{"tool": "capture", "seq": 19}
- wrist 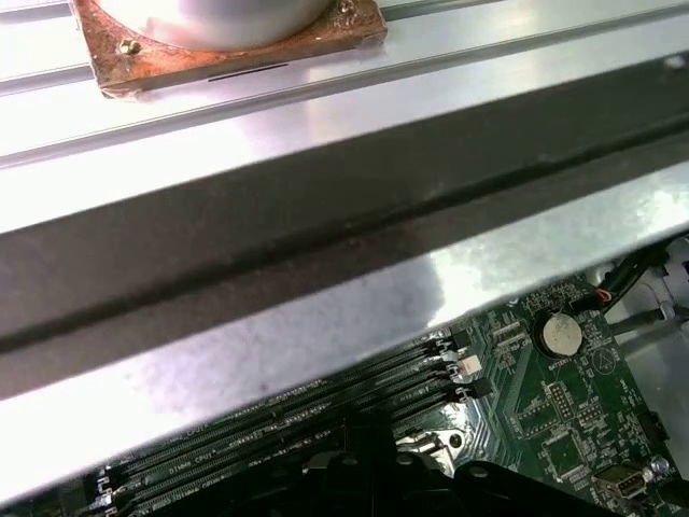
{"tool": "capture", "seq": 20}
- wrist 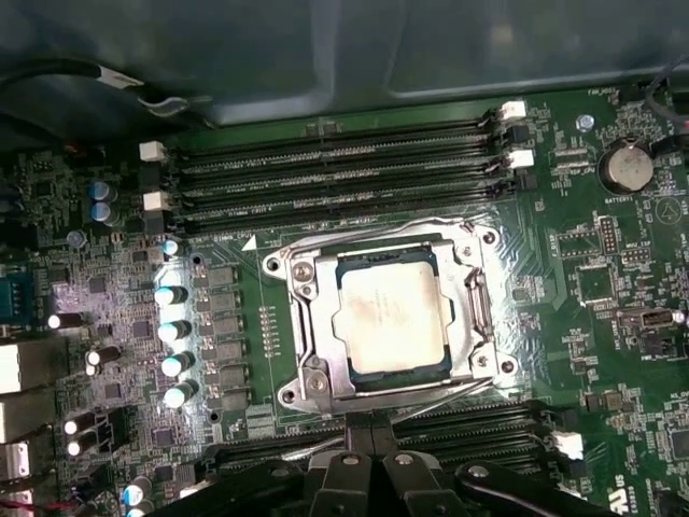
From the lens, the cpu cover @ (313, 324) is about 177 millimeters away.
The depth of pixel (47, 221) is 181 millimeters.
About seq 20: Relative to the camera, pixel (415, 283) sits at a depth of 177 millimeters.
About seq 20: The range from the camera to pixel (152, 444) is 176 millimeters.
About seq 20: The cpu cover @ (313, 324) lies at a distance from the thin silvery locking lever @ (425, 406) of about 59 millimeters.
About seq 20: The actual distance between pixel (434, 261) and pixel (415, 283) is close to 13 millimeters.
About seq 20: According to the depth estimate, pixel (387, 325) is 175 millimeters from the camera.
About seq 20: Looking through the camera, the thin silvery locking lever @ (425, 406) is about 180 millimeters away.
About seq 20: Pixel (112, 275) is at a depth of 180 millimeters.
